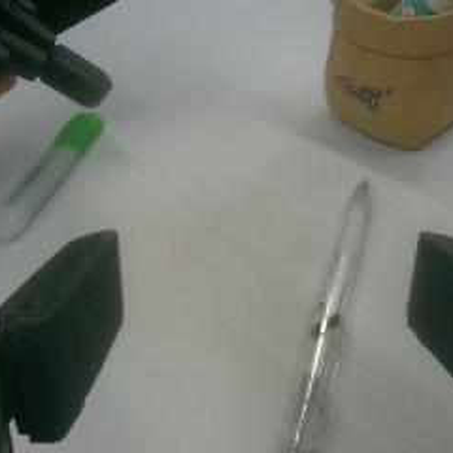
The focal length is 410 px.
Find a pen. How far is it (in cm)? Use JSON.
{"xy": [21, 204], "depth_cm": 26.5}
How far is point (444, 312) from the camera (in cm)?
8.9
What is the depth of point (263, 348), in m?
0.179
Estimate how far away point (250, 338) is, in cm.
18.3
